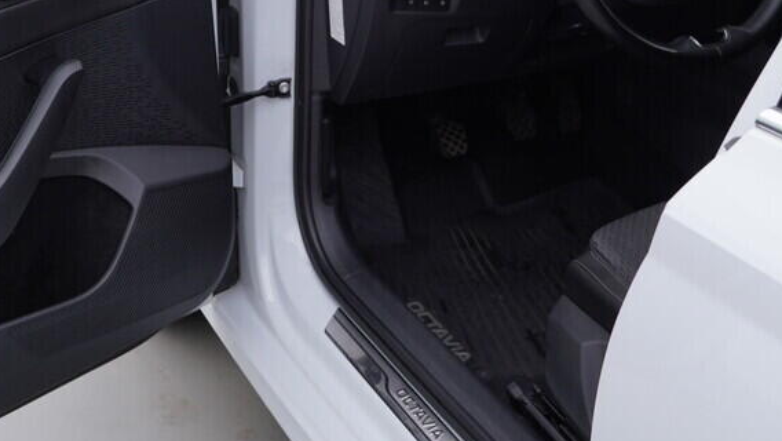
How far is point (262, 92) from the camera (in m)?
2.054
